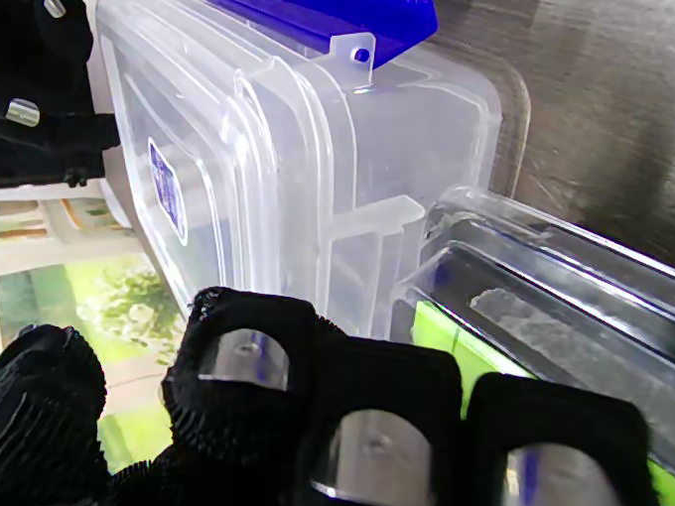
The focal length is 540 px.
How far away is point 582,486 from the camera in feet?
0.285

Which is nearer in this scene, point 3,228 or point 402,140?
point 402,140

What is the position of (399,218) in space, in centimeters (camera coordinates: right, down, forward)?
(1.4, -0.8, 14.1)

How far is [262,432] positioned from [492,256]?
6.4 centimetres

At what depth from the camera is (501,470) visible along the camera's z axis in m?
0.089

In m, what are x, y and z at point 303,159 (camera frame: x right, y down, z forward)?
(-0.009, -0.023, 0.135)

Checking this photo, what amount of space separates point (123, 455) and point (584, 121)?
441 mm

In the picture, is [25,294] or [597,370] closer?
[597,370]

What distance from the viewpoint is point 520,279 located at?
0.120 meters

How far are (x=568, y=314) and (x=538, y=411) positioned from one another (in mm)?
24

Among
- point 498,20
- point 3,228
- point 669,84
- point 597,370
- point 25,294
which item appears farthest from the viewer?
point 3,228

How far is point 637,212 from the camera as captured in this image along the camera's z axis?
0.144 m

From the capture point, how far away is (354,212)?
142mm

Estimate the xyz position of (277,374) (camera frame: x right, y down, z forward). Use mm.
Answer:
(-11, 21, 94)

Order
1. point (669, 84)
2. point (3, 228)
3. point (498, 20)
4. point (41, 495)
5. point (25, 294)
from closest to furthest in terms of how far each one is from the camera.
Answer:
point (41, 495)
point (669, 84)
point (498, 20)
point (25, 294)
point (3, 228)

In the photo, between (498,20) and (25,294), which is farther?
(25,294)

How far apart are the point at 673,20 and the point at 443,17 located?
0.218 feet

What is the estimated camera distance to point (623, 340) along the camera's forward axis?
10.6 cm

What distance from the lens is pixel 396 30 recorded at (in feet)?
0.523

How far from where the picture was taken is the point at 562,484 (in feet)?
0.284

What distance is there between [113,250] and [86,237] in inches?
2.53

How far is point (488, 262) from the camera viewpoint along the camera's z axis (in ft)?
0.414
